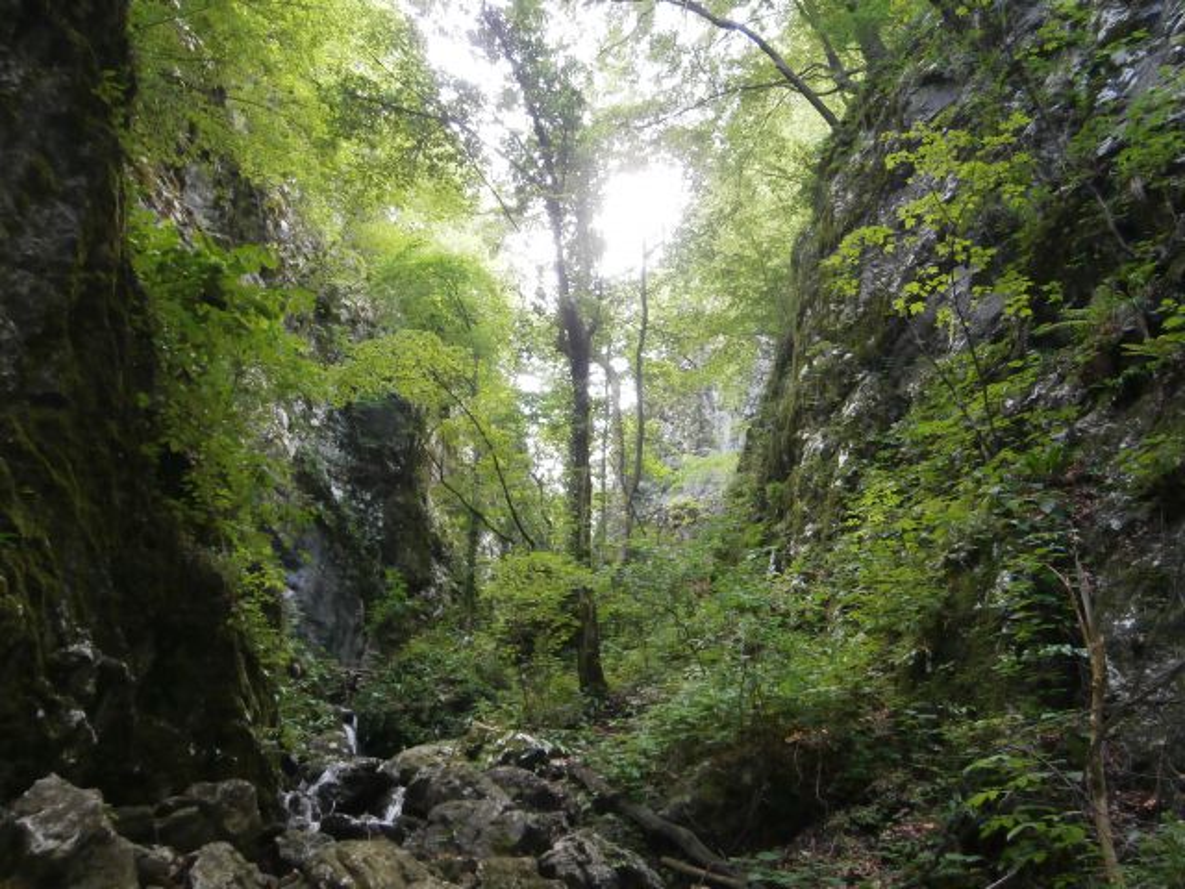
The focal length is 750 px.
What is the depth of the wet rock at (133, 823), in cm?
399.8
